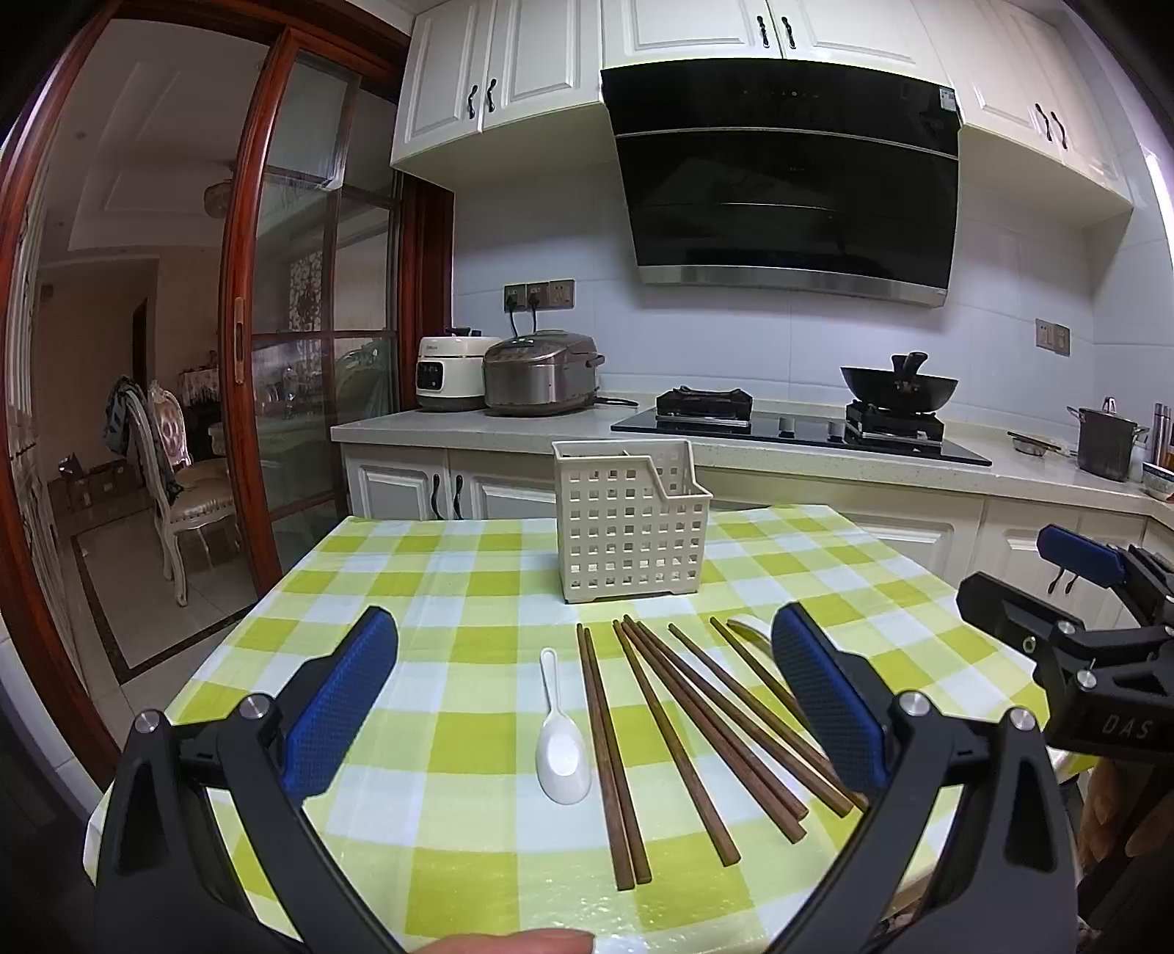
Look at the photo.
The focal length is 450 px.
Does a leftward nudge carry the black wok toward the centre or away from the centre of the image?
Toward the centre
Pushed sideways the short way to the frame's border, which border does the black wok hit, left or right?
Right
